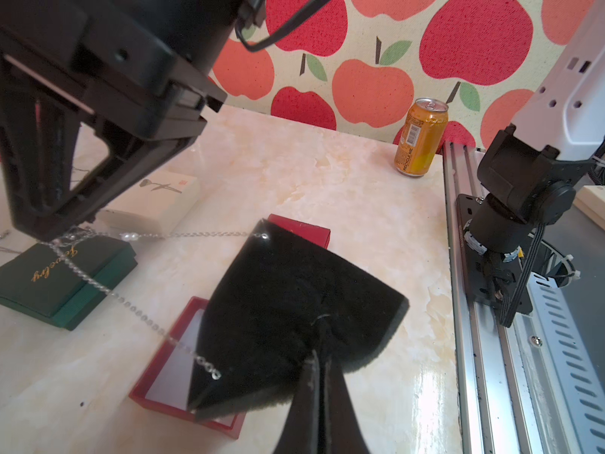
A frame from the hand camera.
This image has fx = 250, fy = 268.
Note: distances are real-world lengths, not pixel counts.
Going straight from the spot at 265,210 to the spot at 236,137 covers 23 cm.
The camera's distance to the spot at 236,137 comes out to 53 cm.
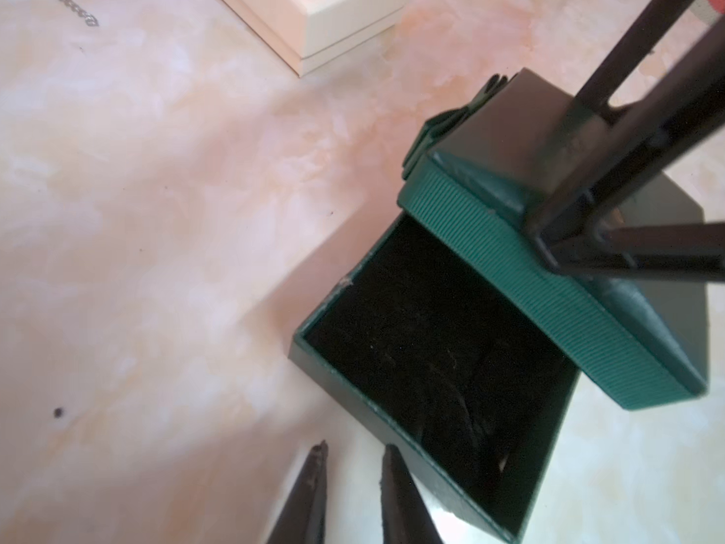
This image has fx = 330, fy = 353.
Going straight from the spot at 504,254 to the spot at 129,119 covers 16 cm.
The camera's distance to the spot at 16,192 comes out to 12 cm.
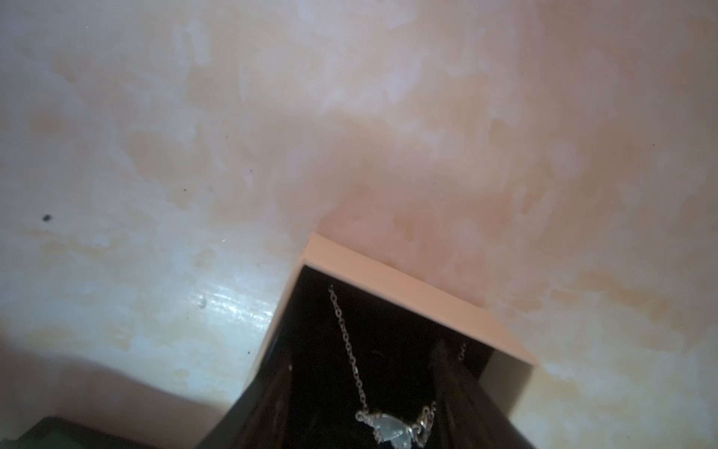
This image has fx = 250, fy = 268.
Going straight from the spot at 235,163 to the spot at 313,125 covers 3 cm.
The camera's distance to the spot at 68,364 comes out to 11 cm.
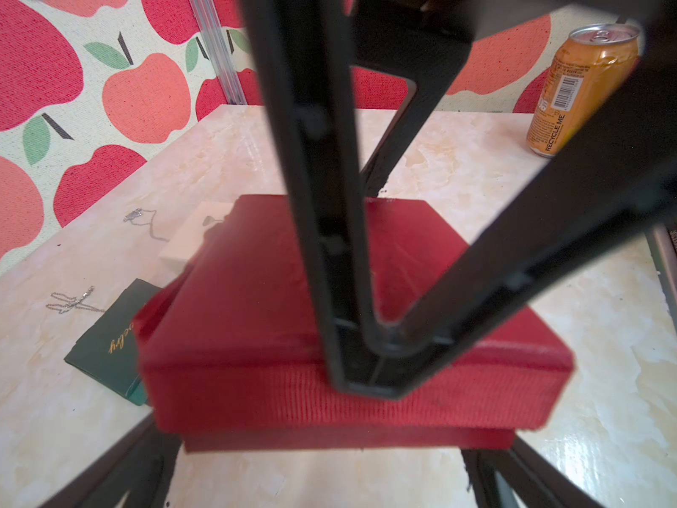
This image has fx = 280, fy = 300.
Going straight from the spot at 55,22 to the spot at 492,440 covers 67 cm.
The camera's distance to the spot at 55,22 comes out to 39 cm.
